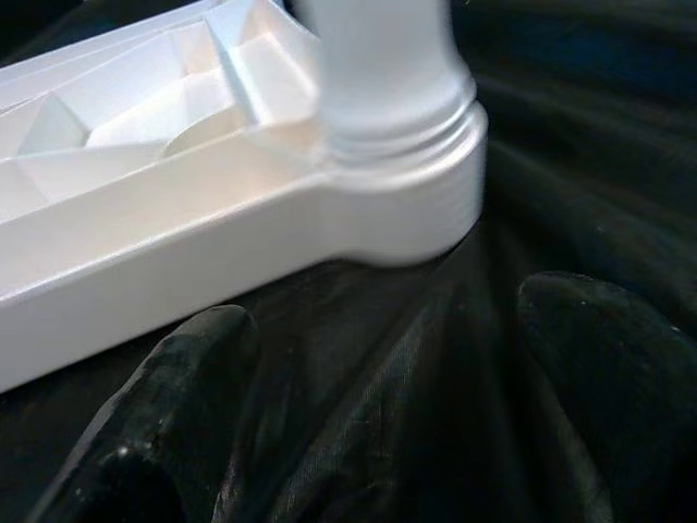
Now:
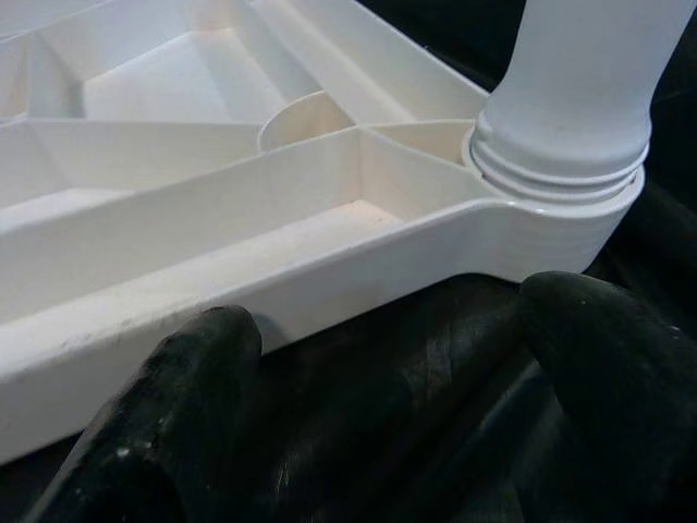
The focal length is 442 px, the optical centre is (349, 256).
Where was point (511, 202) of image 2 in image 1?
moved
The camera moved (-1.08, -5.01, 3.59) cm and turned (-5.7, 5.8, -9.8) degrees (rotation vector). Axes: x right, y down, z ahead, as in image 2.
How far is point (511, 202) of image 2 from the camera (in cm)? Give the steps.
Match in image 1: it moved, so can't triangulate
Depth ≈ 11.8 cm
